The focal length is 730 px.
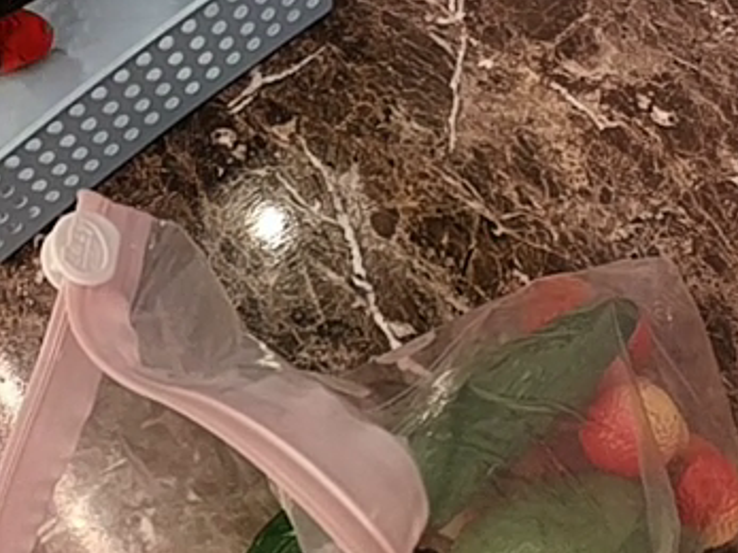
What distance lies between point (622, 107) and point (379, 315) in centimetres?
18.4

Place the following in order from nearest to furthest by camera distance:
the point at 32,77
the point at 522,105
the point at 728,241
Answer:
the point at 728,241 < the point at 522,105 < the point at 32,77

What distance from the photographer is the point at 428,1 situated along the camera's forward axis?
1.427 ft

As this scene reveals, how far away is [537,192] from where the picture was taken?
38.4 centimetres

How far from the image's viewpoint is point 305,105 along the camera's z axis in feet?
1.376

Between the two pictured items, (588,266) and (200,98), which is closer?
(588,266)

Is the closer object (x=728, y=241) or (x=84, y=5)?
(x=728, y=241)

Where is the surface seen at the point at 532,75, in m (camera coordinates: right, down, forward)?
(0.096, -0.117, 0.409)

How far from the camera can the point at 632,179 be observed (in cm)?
38.0

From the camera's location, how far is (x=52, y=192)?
0.388 meters

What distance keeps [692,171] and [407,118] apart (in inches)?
6.52

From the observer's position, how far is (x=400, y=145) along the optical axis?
0.403 metres

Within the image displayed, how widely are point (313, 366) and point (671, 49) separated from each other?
28.2 cm

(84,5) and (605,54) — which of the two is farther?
(84,5)

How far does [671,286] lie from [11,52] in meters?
0.422

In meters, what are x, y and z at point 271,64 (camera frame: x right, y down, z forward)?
(-0.061, -0.129, 0.431)

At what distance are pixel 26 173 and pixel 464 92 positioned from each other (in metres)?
0.251

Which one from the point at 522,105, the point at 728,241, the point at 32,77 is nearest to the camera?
the point at 728,241

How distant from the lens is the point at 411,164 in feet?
1.307

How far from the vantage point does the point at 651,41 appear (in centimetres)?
40.7

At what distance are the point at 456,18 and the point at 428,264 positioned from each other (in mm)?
162

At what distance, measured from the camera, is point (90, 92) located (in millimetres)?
348

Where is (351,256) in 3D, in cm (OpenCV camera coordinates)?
(-0.9, -1.1, 38.5)
